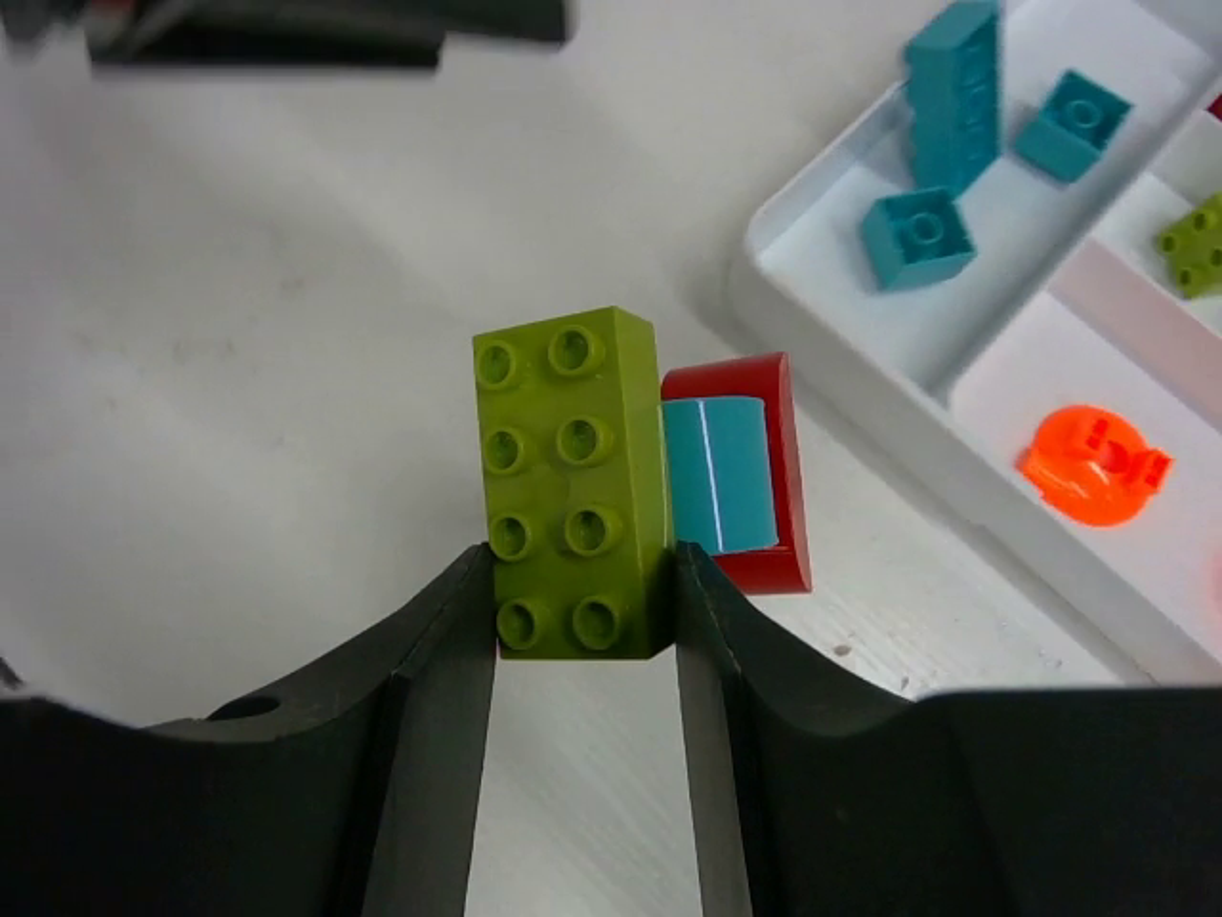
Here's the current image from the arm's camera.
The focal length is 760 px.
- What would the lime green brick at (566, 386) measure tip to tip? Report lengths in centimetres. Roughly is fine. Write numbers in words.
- Six centimetres
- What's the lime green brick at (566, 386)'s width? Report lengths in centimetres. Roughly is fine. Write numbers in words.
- Three centimetres
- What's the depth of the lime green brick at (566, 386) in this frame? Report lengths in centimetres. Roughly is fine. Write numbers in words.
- Thirteen centimetres
